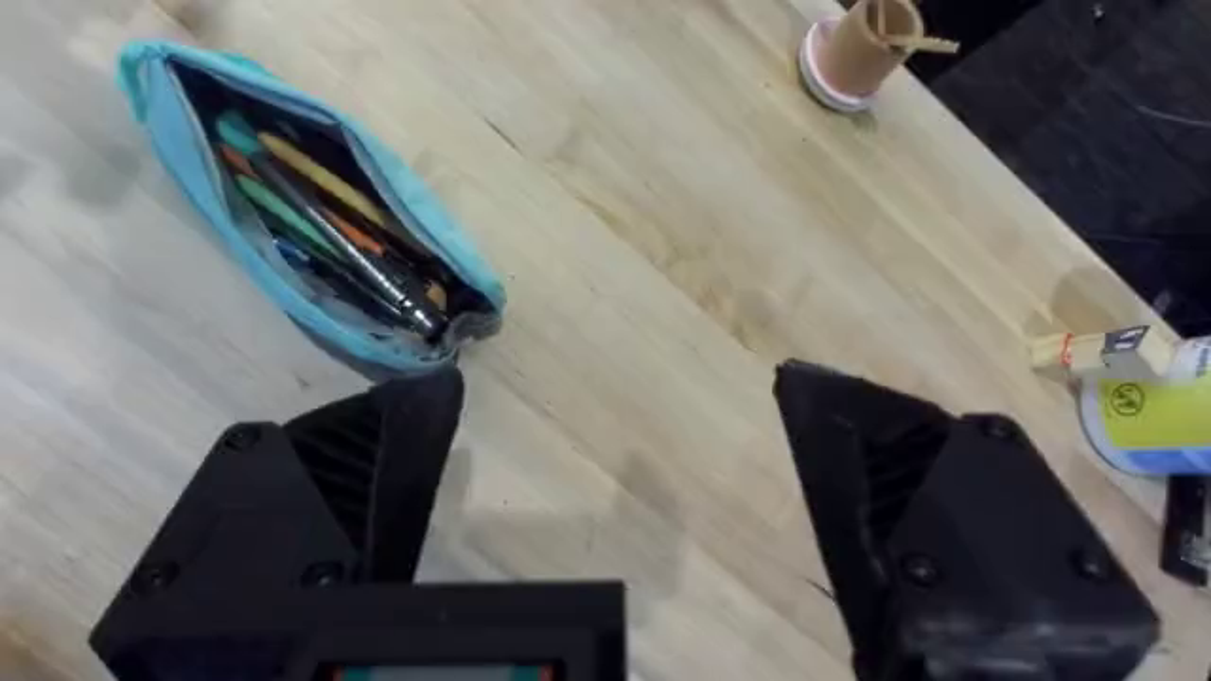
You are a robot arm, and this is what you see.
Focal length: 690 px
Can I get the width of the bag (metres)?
0.095 meters
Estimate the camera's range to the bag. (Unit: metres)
0.335 meters
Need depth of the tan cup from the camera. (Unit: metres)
0.521 meters
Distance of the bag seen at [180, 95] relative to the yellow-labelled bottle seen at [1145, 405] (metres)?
0.687 meters
